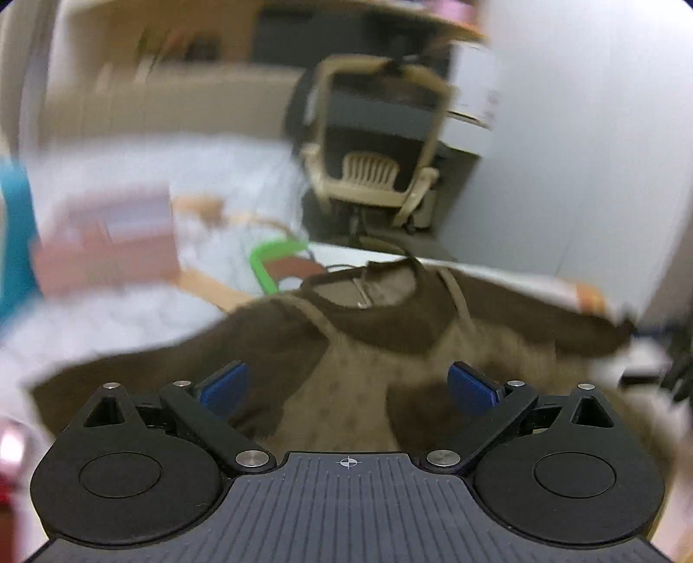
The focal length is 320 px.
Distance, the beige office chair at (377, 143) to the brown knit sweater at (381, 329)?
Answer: Around 96.9 cm
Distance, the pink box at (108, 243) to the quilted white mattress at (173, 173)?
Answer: Around 56.1 cm
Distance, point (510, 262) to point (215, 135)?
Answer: Around 144.4 cm
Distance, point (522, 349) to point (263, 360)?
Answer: Around 25.9 cm
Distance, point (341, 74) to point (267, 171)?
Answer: Around 43.4 cm
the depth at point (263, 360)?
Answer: Around 25.4 cm
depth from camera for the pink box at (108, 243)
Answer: Around 31.5 cm
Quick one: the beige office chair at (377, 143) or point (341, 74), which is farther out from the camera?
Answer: The beige office chair at (377, 143)
